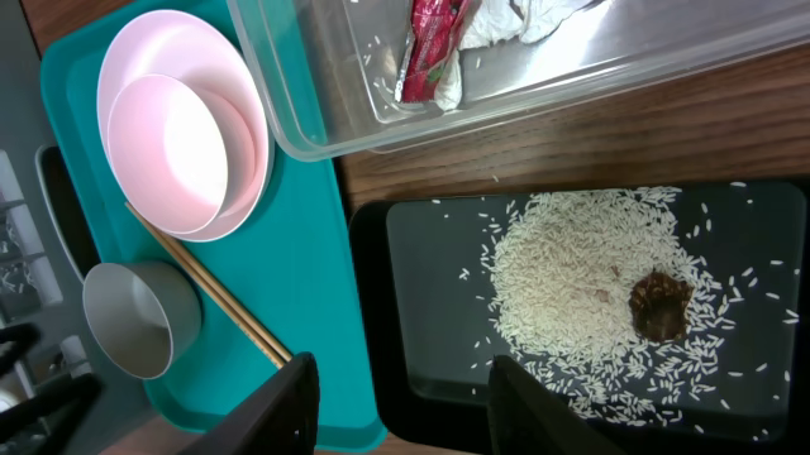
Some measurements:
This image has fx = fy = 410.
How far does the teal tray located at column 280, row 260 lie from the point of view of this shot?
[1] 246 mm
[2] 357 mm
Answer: [2] 357 mm
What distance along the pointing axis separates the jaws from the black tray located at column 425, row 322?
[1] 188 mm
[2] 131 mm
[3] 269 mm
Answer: [1] 188 mm
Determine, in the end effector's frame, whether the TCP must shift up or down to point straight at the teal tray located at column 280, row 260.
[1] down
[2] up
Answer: [1] down
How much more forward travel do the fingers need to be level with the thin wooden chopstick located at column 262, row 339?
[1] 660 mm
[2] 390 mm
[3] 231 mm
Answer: [3] 231 mm
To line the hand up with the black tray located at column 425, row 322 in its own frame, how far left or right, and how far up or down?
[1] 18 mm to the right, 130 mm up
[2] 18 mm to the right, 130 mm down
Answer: [2] 18 mm to the right, 130 mm down
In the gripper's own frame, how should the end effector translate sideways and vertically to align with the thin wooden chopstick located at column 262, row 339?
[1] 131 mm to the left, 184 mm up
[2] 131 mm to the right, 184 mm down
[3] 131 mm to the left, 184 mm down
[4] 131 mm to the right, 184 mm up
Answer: [3] 131 mm to the left, 184 mm down
